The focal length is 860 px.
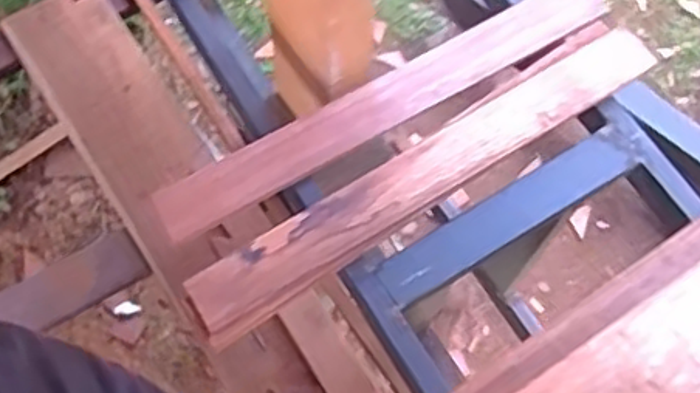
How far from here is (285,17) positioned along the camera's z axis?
0.964 meters

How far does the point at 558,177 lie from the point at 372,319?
276 mm

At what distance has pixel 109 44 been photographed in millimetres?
1492

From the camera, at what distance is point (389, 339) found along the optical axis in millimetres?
961

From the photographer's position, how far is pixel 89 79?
4.785 feet

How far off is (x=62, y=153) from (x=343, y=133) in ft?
4.522

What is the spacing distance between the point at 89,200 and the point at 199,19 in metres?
1.153

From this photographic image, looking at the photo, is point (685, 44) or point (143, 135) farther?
point (685, 44)

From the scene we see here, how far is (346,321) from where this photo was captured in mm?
1254

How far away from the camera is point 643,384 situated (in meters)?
0.553

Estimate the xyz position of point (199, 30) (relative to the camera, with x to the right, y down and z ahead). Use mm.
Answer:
(-204, -225, 1141)

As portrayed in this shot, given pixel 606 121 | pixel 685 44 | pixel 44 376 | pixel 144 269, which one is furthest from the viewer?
pixel 685 44

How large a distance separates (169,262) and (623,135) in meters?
0.746

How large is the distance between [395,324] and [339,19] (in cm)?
34.0

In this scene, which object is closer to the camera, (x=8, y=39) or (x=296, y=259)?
(x=296, y=259)

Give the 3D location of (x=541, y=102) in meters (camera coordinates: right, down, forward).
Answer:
(0.223, -0.110, 1.017)

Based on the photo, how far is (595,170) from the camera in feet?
3.347

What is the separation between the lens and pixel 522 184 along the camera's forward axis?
1018 mm

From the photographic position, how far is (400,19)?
94.43 inches

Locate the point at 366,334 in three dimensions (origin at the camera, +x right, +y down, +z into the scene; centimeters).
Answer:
(2.2, 19.7, 124.8)

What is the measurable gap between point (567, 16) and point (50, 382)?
2.927 feet

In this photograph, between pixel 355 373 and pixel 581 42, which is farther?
pixel 355 373

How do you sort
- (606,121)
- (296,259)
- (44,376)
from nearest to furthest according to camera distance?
(44,376), (296,259), (606,121)
